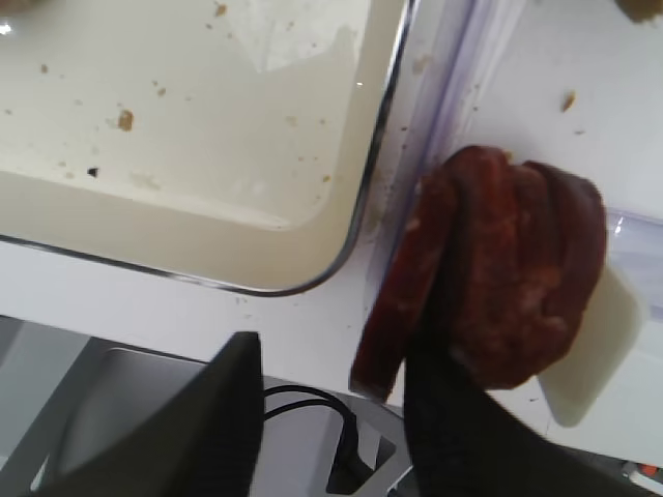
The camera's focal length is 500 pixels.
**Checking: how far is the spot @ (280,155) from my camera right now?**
I'd estimate 161mm.

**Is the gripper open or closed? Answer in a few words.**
The gripper is open.

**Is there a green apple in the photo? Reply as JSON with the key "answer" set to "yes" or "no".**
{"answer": "no"}

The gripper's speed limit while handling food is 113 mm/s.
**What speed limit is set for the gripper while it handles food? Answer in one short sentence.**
The speed limit is 113 mm/s.

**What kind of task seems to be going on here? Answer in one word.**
Cooking

